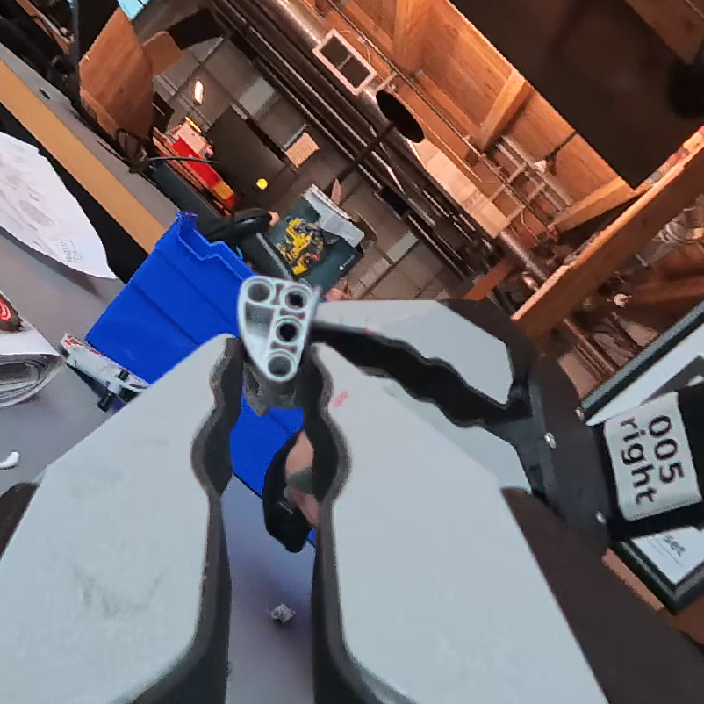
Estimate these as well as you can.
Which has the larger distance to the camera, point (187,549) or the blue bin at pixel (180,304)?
the blue bin at pixel (180,304)
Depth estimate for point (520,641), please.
approximately 7.4 centimetres
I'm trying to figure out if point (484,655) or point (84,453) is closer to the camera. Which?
point (484,655)
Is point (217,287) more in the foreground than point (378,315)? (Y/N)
N
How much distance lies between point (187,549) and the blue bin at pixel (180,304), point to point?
approximately 38.2 centimetres
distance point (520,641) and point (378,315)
approximately 12.2 centimetres
